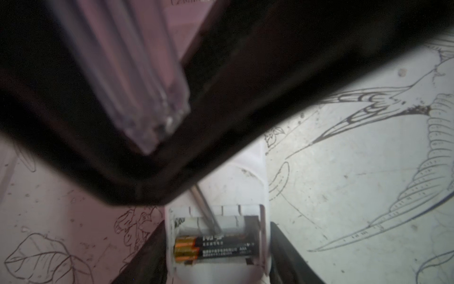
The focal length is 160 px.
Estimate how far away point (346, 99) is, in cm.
10.1
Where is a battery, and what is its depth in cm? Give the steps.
Position in the image: (193, 247)
Edge pixels: (173, 250), (257, 242)
Size in pixels = √((257 − 173)² + (250 − 242)²) = 84 px
True size ≈ 4.2 cm
Depth = focal length × true size / size in pixels = 160 × 4.2 / 84 = 8.0 cm
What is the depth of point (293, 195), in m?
0.099
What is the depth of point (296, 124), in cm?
10.1
